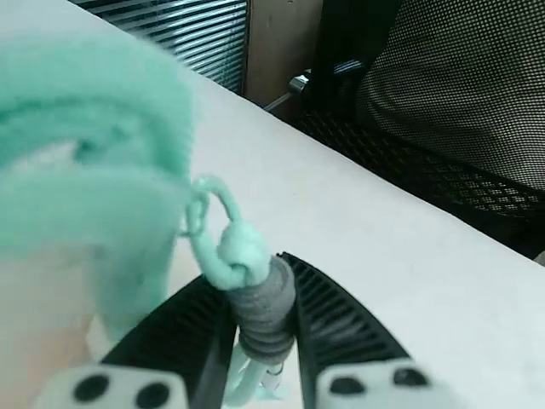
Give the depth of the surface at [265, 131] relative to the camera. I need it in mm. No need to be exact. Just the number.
392
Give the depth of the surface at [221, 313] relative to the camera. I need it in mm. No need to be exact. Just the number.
102
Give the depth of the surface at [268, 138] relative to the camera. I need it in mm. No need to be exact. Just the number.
385
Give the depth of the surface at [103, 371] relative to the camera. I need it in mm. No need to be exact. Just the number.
77
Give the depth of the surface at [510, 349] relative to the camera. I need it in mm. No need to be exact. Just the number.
273
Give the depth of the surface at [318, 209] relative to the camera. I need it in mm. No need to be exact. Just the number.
333
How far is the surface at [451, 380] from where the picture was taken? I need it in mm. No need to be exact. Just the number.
251
